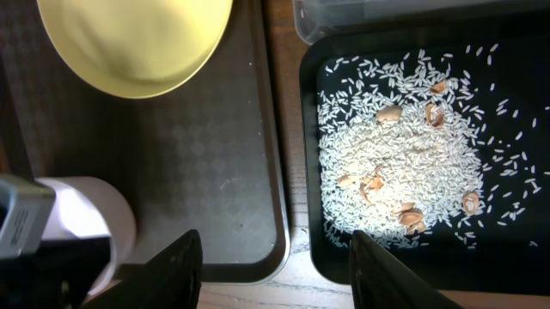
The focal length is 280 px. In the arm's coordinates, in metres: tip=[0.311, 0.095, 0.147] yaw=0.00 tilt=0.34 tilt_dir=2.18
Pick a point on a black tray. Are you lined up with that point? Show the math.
Black tray: pixel (504, 269)
Where the gripper would land: (307, 167)
Error right in the image ≈ 0.161 m
Error up in the image ≈ -0.076 m
Image right, in the arm's axes = (cos(yaw), sin(yaw)) = (cos(0.00), sin(0.00)) = (1.000, 0.000)
Image up, in the arm's axes = (-sin(yaw), cos(yaw)) = (0.000, 1.000)
Move = error right × image right + error up × image up = 0.161 × (1.000, 0.000) + (-0.076) × (0.000, 1.000) = (0.161, -0.076) m
Goal = tip + move = (0.311, 0.095) + (0.161, -0.076) = (0.472, 0.019) m
Distance to move = √(0.161² + (-0.076)²) = 0.178 m
Lined up (within 0.02 m)? 0.178 ≥ 0.02, so no
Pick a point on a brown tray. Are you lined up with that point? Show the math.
Brown tray: pixel (180, 147)
Where the gripper would land: (307, 167)
Error right in the image ≈ -0.121 m
Error up in the image ≈ 0.013 m
Image right, in the arm's axes = (cos(yaw), sin(yaw)) = (cos(0.00), sin(0.00)) = (1.000, 0.000)
Image up, in the arm's axes = (-sin(yaw), cos(yaw)) = (0.000, 1.000)
Move = error right × image right + error up × image up = -0.121 × (1.000, 0.000) + 0.013 × (0.000, 1.000) = (-0.121, 0.013) m
Goal = tip + move = (0.311, 0.095) + (-0.121, 0.013) = (0.190, 0.108) m
Distance to move = √((-0.121)² + 0.013²) = 0.122 m
Lined up (within 0.02 m)? 0.122 ≥ 0.02, so no
